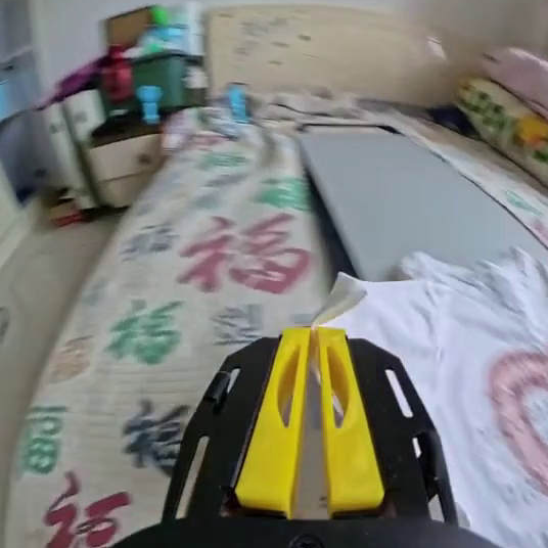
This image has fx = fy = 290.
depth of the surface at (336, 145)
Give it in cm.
The surface at (336, 145) sits about 120.5 centimetres away.
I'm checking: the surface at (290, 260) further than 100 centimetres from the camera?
no
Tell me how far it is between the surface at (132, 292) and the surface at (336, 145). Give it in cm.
Best guess: 102.8 centimetres.
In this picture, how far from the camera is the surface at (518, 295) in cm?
48.4 centimetres or so.
